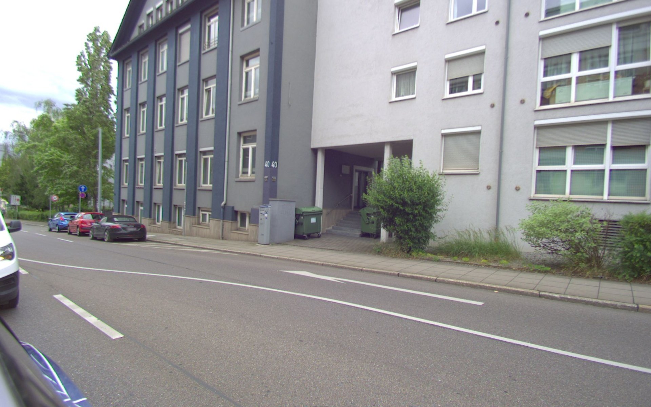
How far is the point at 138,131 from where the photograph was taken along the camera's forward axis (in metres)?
25.2

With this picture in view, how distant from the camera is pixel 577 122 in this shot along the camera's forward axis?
1006 cm

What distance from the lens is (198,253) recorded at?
512 inches

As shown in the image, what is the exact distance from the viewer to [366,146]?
51.3 ft

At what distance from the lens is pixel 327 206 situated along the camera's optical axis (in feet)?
59.5

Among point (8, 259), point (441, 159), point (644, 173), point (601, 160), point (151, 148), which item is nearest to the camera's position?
point (8, 259)

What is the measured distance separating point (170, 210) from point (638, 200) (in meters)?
21.8

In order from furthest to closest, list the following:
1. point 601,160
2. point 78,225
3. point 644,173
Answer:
point 78,225, point 601,160, point 644,173

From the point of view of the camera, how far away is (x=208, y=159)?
19980 mm

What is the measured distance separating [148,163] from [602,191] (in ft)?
80.3

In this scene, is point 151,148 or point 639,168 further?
point 151,148

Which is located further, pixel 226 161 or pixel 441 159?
pixel 226 161

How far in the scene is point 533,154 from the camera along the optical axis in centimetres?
1070

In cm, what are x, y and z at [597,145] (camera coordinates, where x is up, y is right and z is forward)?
(163, 813, 990)

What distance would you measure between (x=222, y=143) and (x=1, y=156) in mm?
75583

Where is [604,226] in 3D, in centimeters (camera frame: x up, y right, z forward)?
(-53, 642, 766)

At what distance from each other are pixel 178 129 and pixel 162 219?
574cm

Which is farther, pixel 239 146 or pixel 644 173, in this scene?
pixel 239 146

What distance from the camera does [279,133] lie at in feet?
50.4

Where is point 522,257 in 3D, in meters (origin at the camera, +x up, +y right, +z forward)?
(-1.51, 5.74, 9.61)

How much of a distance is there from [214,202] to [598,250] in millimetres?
15751

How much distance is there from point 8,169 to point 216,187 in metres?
81.6

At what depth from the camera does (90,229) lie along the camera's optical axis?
1854 centimetres
